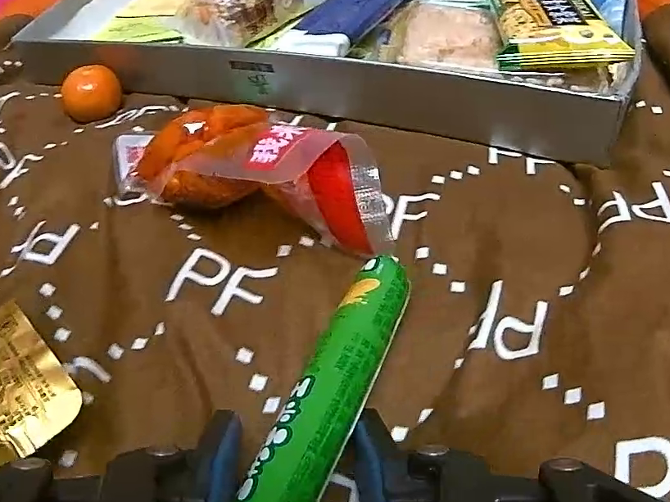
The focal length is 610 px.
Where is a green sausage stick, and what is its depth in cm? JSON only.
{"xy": [278, 499], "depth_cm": 11.8}
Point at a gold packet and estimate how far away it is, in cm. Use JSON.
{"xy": [4, 395], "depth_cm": 15.1}
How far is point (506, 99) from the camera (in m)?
0.22
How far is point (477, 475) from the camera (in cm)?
8.9
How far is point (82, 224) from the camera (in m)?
0.23
